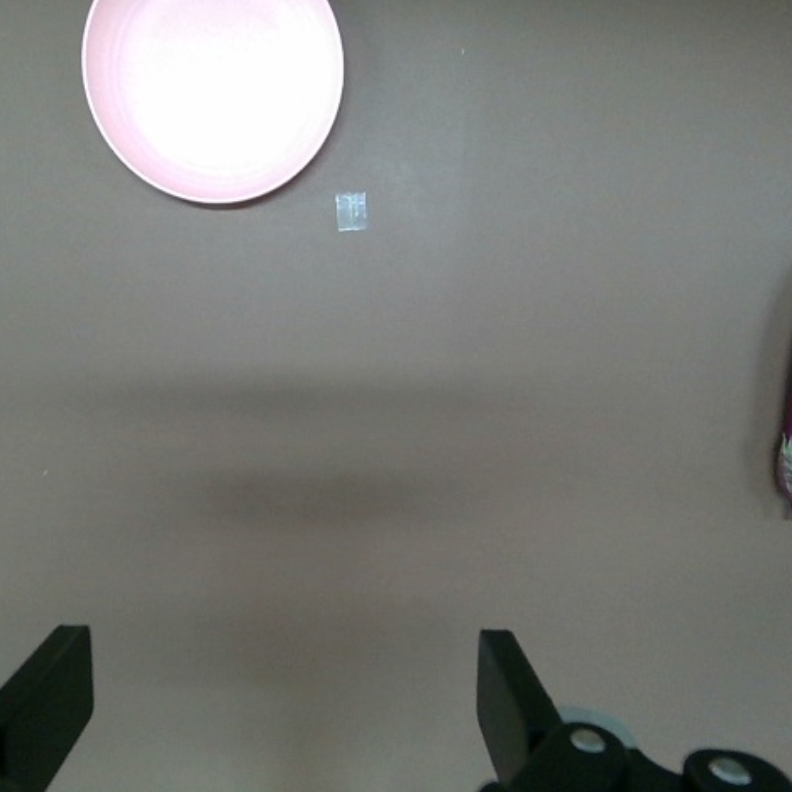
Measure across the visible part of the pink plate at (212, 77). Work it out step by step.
Real size ~ 19.4 cm
Edges: (87, 91), (341, 91)
Size in pixels = 341 - 87 = 254 px
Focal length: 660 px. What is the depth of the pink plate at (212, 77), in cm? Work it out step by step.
Distance = focal length * real size / size in pixels = 660 * 19.4 / 254 = 50.4 cm
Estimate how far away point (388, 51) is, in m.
0.516
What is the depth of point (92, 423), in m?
0.568
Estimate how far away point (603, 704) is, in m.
0.623
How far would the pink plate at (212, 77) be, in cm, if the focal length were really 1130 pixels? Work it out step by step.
Distance = focal length * real size / size in pixels = 1130 * 19.4 / 254 = 86.3 cm
